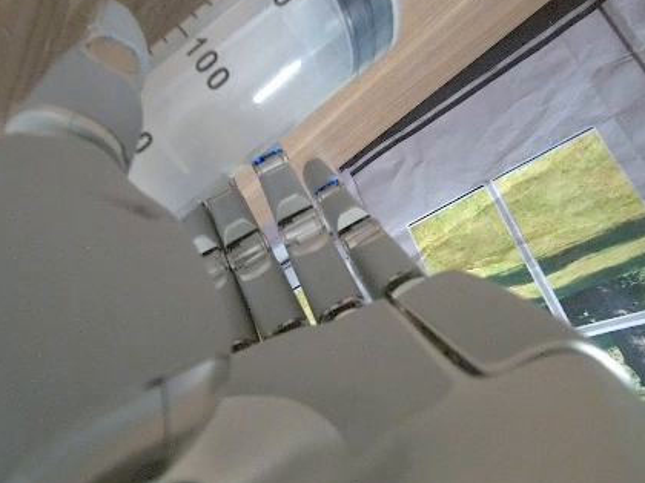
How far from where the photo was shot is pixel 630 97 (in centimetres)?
42.0

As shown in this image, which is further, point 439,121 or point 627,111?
point 439,121

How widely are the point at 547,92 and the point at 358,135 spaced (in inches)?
8.83

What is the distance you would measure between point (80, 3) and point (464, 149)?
46.2 centimetres

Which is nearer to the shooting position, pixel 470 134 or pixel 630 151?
pixel 630 151

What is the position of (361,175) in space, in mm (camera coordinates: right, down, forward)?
(59, -97, 569)

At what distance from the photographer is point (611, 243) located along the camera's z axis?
1.386 feet

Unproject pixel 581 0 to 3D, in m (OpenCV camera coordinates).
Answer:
(0.289, -0.251, 0.436)

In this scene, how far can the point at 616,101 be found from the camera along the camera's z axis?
1.396ft

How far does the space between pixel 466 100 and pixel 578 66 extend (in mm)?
115

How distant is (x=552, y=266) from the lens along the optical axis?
0.448 m

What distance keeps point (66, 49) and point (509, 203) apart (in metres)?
0.482

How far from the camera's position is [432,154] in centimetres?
51.5

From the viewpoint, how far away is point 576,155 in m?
0.442

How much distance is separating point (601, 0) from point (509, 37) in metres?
0.085

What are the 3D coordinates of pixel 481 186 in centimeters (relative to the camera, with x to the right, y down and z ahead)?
(20.6, -6.7, 48.7)

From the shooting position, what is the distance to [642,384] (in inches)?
16.84

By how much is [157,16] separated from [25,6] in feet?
0.186

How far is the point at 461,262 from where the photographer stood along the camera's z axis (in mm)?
499

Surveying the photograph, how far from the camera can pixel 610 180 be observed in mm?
427

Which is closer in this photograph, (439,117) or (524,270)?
(524,270)
